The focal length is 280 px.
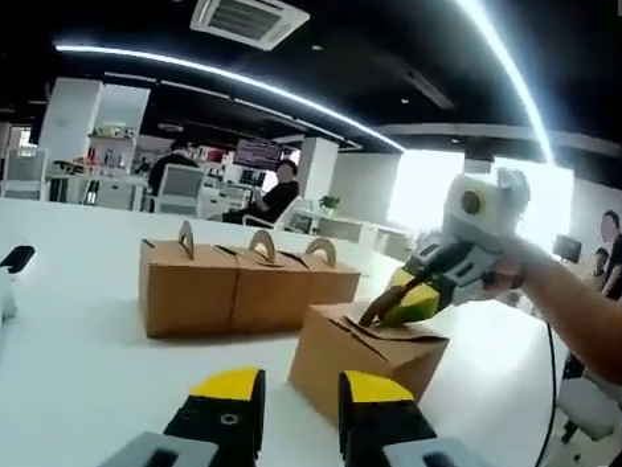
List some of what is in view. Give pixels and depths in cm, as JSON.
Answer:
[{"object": "white table", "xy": [76, 394], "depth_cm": 12.6}, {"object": "single paper box", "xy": [367, 355], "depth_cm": 17.9}]

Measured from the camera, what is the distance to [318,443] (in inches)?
6.55

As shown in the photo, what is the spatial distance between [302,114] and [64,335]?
17.737 feet

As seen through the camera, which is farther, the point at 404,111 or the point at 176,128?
the point at 176,128

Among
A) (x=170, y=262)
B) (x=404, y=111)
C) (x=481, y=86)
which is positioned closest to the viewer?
(x=170, y=262)

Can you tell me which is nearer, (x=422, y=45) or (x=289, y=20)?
(x=289, y=20)

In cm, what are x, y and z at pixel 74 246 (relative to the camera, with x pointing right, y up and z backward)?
(-46.2, -2.0, -40.5)

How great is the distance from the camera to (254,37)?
2226mm

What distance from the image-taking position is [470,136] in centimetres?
394.9

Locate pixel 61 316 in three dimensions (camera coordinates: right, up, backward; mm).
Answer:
(-270, -88, -203)

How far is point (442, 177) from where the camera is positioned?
4604mm

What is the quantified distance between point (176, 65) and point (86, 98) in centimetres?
163.6

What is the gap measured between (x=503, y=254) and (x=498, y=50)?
241.7 cm

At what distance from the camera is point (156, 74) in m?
3.667

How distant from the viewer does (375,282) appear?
2.352 ft

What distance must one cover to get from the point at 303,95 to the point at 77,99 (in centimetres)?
380.2

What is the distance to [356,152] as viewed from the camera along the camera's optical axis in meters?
5.844

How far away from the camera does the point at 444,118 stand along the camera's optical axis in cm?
375.7
